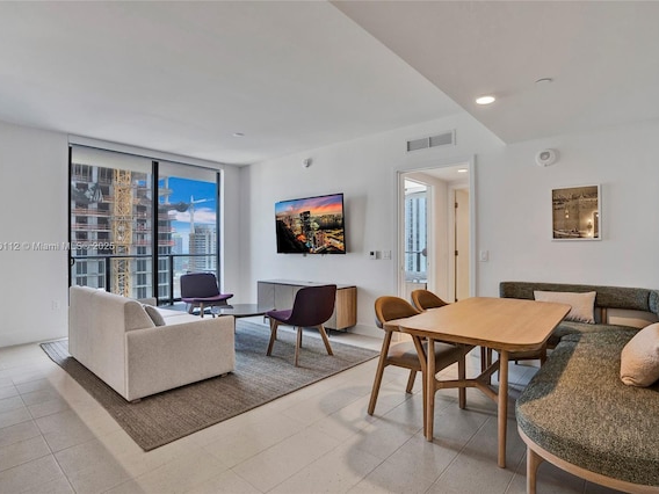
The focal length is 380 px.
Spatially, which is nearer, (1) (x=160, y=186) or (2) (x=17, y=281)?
(2) (x=17, y=281)

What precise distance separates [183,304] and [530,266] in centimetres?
536

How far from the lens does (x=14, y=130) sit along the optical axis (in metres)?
4.66

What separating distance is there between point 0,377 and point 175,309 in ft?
8.90

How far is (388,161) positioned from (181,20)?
9.73 ft

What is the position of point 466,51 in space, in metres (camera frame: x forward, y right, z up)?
(2.11, 0.77, 1.10)

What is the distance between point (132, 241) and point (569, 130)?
228 inches

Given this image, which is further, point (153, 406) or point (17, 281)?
point (17, 281)

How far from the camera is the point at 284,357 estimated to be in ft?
13.1

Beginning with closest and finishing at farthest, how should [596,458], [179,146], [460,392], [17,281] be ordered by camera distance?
[596,458] → [460,392] → [17,281] → [179,146]

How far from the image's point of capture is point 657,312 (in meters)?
2.87

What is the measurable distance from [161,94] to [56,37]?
1023mm

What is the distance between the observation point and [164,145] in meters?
5.59

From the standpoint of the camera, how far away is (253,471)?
204cm

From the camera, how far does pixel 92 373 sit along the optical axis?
139 inches

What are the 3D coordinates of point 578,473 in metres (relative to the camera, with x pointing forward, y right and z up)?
(1.45, 0.97, -0.89)

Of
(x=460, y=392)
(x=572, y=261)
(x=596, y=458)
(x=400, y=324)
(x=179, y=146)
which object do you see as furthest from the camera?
(x=179, y=146)

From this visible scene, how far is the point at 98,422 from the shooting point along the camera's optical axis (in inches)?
103

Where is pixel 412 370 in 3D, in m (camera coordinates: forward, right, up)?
(2.73, 0.60, -0.90)

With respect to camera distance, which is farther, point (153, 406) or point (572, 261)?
point (572, 261)

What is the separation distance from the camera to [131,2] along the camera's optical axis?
7.60 ft

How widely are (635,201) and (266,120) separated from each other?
378 centimetres

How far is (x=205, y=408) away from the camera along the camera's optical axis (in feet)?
9.15
